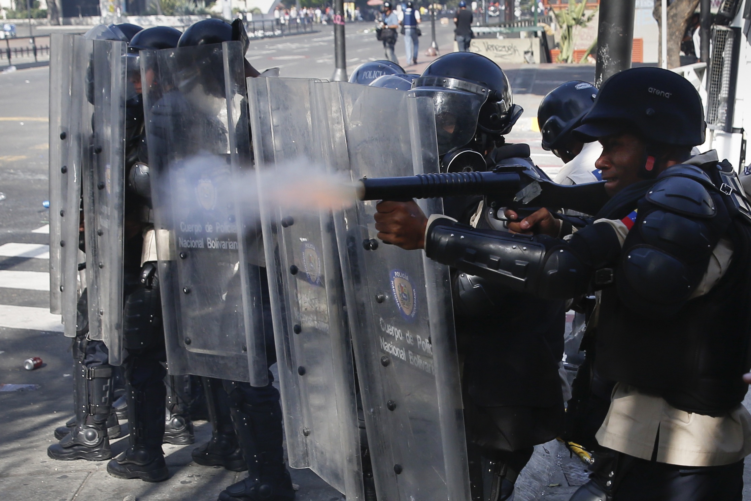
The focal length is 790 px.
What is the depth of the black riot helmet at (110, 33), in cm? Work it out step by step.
Edges: (84, 36), (142, 28)
Real span ≈ 30.5 cm
Span in pixels = √((142 - 84)² + (36 - 28)²) = 59 px
Distance = focal length · real span / span in pixels = 790 · 30.5 / 59 = 408.4 cm
